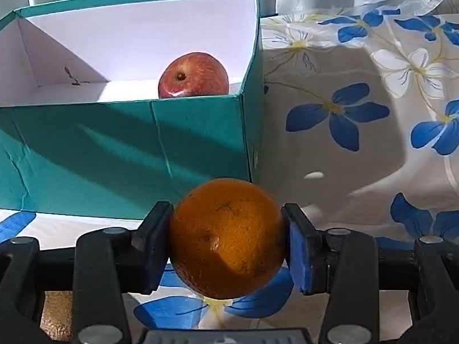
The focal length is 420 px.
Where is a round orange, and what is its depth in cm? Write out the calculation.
Location: (228, 238)
Endpoints: (171, 242), (283, 238)
Span in the image = sqrt((283 - 171)^2 + (242 - 238)^2) = 112 px
Actual span ≈ 3.2 cm
Depth = focal length * actual span / span in the image = 420 * 3.2 / 112 = 12.0 cm
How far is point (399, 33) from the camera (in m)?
0.52
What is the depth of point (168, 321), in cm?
24.2
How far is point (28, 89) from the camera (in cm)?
47.8
